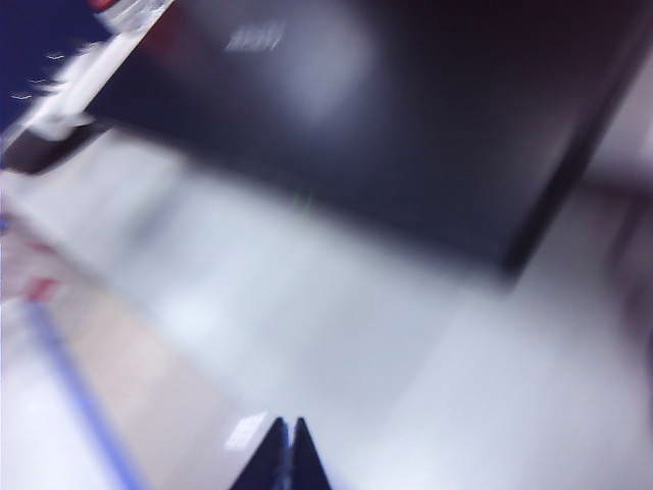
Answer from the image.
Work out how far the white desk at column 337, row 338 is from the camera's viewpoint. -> 22.1 cm
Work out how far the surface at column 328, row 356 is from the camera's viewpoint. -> 21.9 cm
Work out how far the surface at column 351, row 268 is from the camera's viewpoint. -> 23.9 cm
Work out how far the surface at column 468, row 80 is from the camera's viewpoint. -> 15.6 cm
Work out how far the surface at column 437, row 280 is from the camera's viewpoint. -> 21.0 cm
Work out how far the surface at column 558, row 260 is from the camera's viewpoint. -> 18.6 cm
